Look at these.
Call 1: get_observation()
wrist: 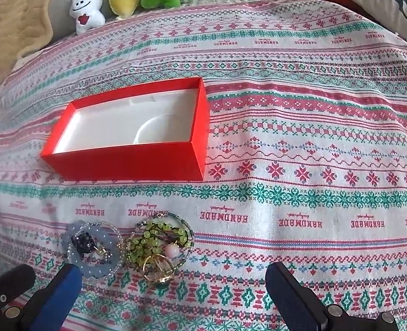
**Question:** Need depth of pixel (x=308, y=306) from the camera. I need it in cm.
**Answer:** 6.4 centimeters

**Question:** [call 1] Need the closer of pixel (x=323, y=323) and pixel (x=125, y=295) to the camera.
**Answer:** pixel (x=323, y=323)

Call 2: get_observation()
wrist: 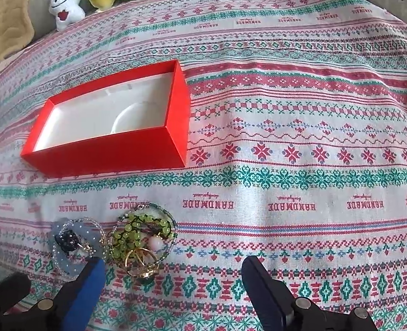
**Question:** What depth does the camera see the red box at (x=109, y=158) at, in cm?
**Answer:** 18.5 centimeters

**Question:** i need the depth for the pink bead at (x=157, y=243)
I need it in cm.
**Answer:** 16.2 centimeters

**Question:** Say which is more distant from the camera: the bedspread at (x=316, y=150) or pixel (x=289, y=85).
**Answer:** pixel (x=289, y=85)

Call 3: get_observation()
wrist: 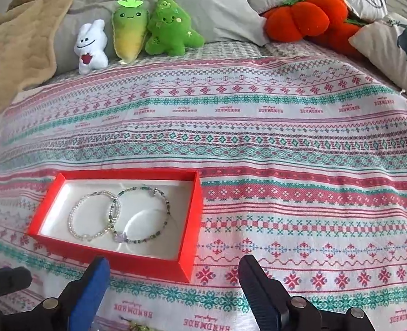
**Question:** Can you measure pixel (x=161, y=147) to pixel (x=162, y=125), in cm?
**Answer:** 5.8 centimeters

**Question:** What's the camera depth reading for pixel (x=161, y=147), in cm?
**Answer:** 29.4 centimeters

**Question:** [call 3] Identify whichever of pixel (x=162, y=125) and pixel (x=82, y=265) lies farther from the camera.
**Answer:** pixel (x=162, y=125)

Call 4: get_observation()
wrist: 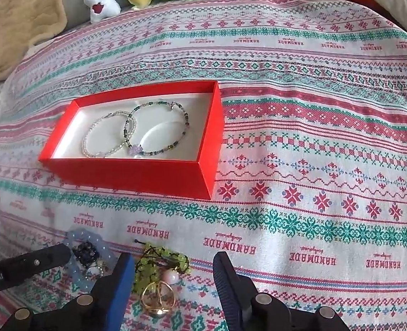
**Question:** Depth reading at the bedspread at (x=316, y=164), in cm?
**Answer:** 18.3 centimeters

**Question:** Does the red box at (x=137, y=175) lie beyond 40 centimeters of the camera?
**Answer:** no

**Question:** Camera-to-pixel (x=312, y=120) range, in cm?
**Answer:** 21.0 centimeters

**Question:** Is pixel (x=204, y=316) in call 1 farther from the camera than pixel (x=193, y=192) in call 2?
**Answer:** no

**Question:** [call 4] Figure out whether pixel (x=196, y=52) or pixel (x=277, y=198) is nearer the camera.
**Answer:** pixel (x=277, y=198)

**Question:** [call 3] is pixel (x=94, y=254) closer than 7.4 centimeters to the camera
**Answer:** no

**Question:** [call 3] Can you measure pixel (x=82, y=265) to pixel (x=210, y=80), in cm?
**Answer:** 35.9 centimeters

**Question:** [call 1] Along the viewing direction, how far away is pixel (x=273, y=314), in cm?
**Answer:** 13.2 centimeters

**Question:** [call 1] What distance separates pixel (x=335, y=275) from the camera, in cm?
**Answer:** 13.9 centimeters

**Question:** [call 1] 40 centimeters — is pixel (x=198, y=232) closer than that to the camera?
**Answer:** yes

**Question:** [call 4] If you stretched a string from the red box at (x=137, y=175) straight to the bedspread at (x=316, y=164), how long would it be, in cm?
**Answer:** 15.7 centimeters

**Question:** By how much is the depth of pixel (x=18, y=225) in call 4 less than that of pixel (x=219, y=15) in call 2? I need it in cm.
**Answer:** 11.4 centimeters

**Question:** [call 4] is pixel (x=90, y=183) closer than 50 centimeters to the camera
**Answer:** yes

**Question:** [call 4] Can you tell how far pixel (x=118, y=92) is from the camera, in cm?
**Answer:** 21.7 centimeters

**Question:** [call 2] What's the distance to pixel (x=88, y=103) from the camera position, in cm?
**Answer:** 22.1 centimeters

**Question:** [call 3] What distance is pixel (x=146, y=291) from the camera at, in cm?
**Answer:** 17.2 centimeters

